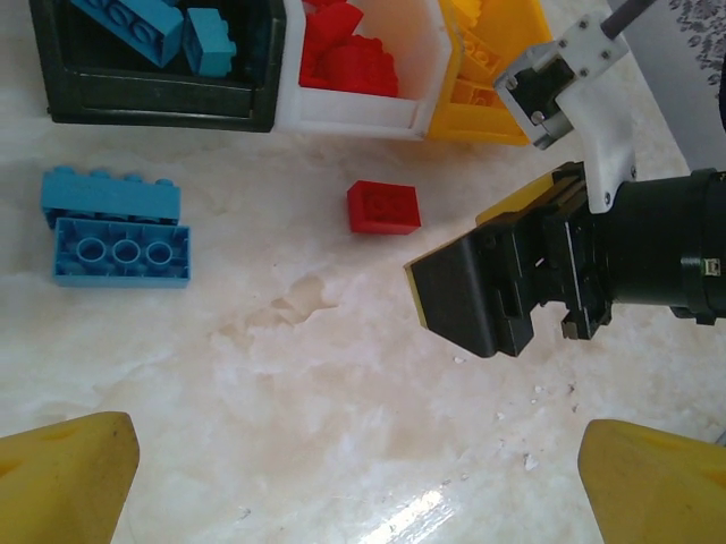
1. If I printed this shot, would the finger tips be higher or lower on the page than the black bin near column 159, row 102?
Lower
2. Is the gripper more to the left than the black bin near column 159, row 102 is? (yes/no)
No
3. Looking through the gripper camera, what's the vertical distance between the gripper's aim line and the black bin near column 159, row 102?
5.0 cm up
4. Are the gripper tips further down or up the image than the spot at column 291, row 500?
Up
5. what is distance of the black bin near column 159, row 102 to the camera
24.7 cm
